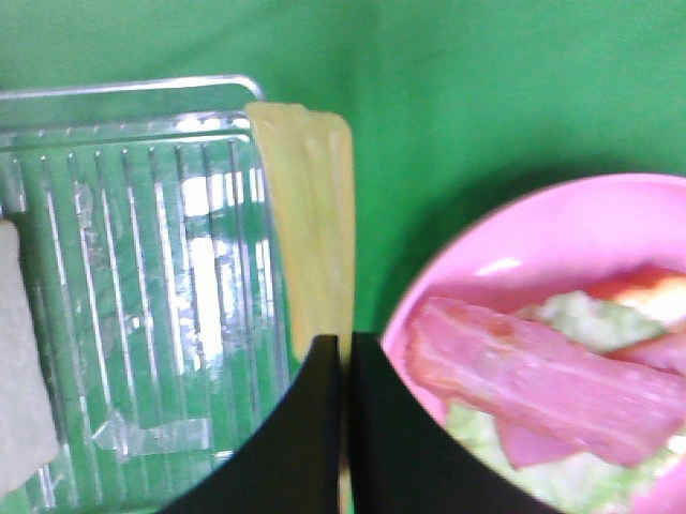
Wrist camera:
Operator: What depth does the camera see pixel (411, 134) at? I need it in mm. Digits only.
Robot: 234
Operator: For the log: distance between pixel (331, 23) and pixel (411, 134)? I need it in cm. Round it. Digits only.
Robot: 6
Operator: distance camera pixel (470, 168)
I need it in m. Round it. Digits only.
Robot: 0.24
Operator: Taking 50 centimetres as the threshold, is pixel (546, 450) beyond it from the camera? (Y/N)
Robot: N
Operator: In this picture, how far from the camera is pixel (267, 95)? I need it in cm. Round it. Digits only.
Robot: 22
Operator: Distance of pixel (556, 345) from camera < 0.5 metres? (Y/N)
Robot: Y
